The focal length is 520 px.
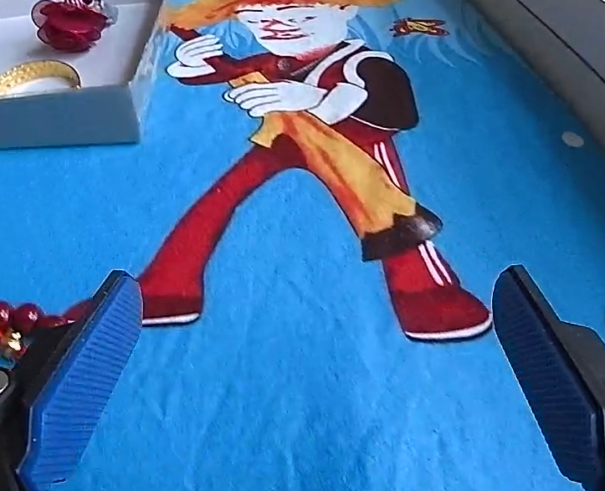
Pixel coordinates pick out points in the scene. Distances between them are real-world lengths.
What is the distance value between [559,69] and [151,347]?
0.266 metres

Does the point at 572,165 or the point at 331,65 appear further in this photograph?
the point at 331,65

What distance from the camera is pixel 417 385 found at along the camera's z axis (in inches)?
6.29

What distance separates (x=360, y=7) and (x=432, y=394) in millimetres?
282

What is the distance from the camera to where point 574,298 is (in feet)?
0.590

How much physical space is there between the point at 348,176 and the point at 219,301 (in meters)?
0.082

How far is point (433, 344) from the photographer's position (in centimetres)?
17.0

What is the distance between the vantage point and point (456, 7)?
349 mm

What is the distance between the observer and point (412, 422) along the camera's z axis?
0.151 meters

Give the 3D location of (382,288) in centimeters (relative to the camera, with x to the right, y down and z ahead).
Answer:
(2.9, 1.6, 18.5)

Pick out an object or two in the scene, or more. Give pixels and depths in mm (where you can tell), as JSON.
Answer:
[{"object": "gold bangle", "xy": [30, 74]}, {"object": "bedspread", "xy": [316, 176], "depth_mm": 222}, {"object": "red flower", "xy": [69, 20], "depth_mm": 257}]

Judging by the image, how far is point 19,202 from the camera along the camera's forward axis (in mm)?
204

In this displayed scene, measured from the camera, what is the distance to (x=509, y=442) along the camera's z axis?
0.477ft

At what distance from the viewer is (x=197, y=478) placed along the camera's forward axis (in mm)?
139

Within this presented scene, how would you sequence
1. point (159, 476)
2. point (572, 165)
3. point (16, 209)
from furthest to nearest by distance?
point (572, 165)
point (16, 209)
point (159, 476)

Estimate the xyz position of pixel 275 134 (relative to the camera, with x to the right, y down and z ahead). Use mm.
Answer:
(-13, -52, 240)

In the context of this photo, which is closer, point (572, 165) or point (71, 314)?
point (71, 314)

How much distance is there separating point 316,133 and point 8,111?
0.486ft
